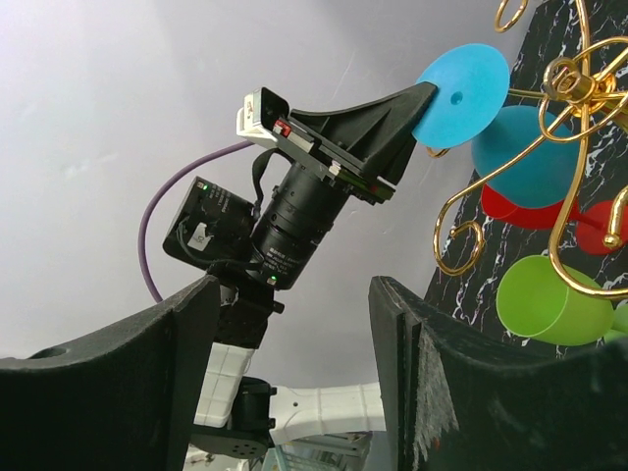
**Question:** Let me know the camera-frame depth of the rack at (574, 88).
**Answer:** That's 20cm.

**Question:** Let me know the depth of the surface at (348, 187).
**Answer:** That's 29cm.

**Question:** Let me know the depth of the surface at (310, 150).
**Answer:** That's 30cm.

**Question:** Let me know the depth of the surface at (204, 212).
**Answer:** That's 30cm.

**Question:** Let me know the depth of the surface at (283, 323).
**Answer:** That's 80cm.

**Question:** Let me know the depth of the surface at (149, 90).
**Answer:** That's 67cm.

